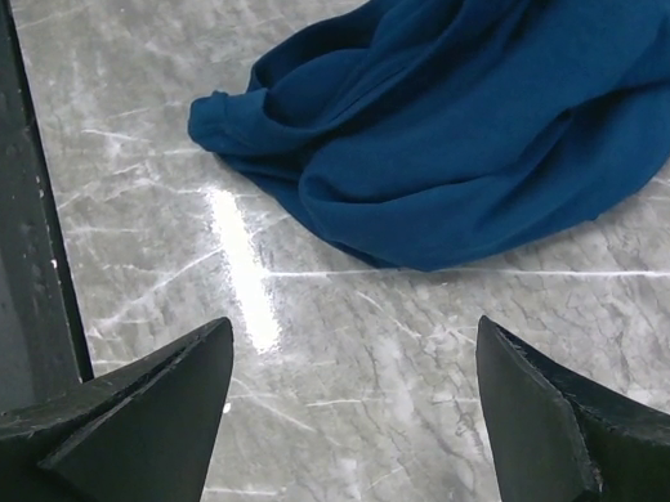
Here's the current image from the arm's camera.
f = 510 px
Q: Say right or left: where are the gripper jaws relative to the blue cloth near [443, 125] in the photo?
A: Left
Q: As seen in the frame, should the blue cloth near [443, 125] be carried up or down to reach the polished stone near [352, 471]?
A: Down
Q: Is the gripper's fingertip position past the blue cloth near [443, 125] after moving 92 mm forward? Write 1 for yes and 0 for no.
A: 0
